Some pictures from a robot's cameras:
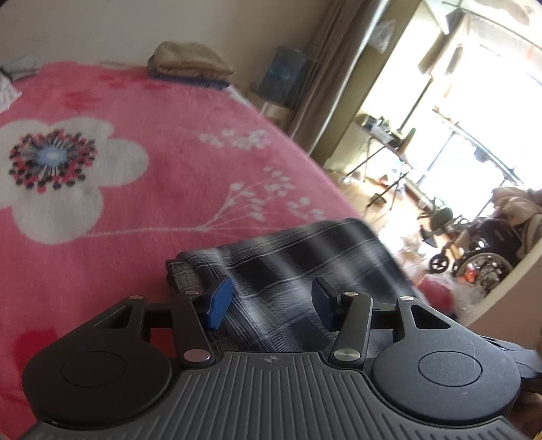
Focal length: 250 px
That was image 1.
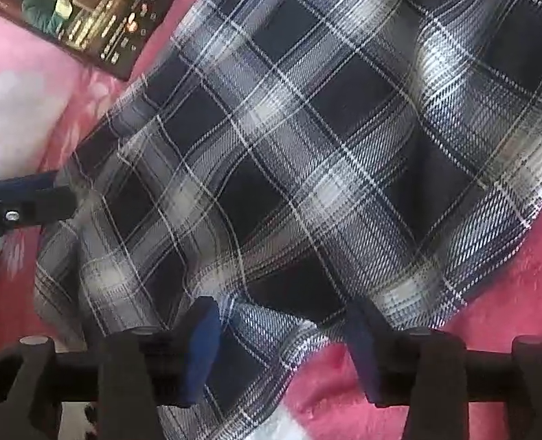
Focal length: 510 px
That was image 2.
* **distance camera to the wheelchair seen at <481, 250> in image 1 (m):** 1.23
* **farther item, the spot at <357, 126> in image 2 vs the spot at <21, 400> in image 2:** spot at <357, 126> in image 2
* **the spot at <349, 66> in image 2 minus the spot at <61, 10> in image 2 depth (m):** -0.14
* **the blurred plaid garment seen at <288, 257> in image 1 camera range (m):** 0.23
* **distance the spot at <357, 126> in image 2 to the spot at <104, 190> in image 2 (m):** 0.16
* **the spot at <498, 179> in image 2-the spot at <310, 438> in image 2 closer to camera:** spot at <498, 179> in image 2
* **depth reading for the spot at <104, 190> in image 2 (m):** 0.29
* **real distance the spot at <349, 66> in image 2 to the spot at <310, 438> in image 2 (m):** 0.16
